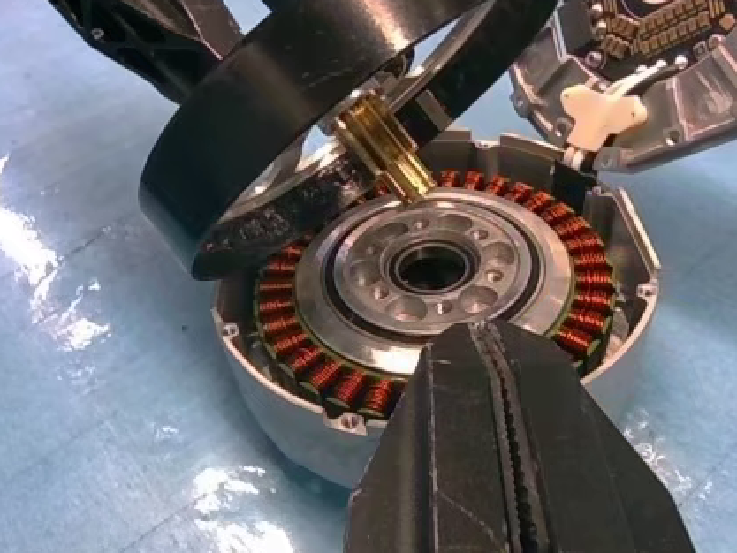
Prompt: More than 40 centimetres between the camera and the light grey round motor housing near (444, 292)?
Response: No

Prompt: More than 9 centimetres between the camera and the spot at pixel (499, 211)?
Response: Yes

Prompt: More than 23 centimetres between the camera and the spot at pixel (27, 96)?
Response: Yes

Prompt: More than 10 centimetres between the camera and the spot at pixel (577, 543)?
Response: No

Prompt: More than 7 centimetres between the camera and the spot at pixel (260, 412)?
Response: Yes

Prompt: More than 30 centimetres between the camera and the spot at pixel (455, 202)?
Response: No

